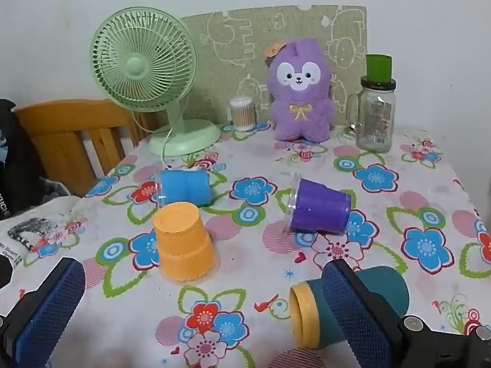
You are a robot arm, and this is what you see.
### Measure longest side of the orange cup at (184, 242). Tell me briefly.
close to 9.4 centimeters

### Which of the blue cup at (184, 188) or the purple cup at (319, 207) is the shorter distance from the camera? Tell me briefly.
The purple cup, by the look of it.

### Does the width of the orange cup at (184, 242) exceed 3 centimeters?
Yes.

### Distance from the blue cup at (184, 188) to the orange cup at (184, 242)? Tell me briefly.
I'd say 12.7 centimeters.

